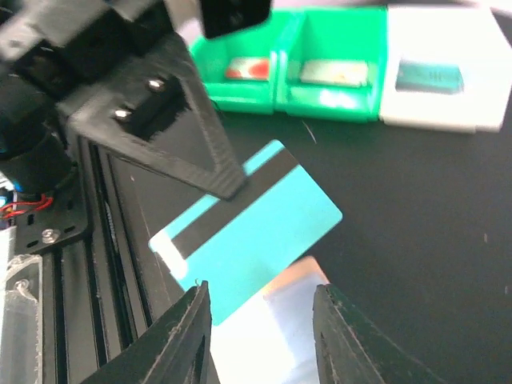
Left/right direction to push the green bin at pixel (347, 34) to the card: left.
The card is the target; the vertical direction the green bin at pixel (347, 34) needs to travel in the image is down.
Pushing the card to the green bin at pixel (347, 34) moves it, in depth from the camera, farther
